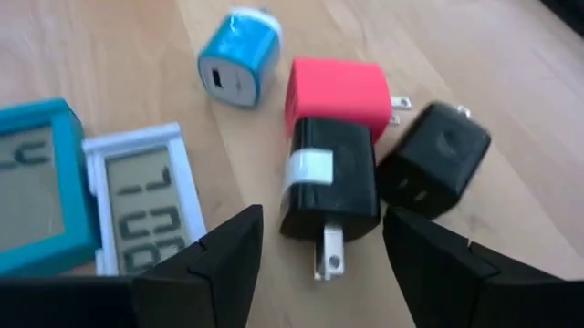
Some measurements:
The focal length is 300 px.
Let me know the depth of the surface at (512, 225).
It's 0.14 metres away.

closer one? the surface at (474, 300) / the pink-red charger block
Write n/a for anything that's not in the picture.
It looks like the surface at (474, 300) is nearer.

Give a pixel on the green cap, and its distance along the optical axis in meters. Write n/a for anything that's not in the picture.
n/a

